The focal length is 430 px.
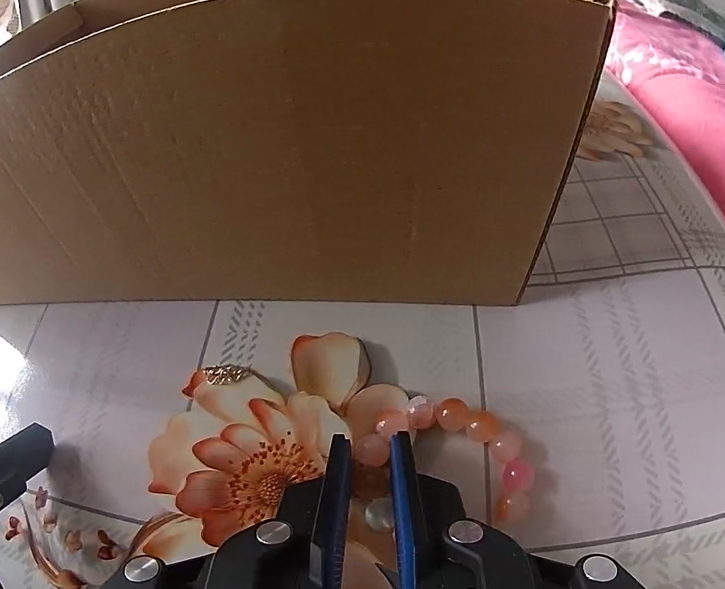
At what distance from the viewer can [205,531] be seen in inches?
4.37

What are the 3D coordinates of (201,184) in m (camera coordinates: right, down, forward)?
(-0.046, -0.033, 0.116)

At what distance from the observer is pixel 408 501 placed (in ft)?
0.277

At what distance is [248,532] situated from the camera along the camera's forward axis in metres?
0.074

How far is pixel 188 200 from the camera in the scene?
12.1 centimetres

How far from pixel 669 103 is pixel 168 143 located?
343mm

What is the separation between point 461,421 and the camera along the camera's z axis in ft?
0.413

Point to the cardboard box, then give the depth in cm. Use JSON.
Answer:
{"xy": [237, 166], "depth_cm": 11.1}

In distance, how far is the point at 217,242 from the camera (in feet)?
0.448

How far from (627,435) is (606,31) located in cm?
11.6

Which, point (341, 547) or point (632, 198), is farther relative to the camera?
point (632, 198)

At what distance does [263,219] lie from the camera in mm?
127

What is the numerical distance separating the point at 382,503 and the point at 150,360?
10.2 centimetres

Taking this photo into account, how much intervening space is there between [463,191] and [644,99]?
0.292 metres

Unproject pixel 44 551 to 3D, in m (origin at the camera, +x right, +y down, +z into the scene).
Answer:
(-0.117, 0.087, 0.103)

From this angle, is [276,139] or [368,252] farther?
[368,252]

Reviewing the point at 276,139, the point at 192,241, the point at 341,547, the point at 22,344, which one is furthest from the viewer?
the point at 22,344

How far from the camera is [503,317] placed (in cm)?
15.3
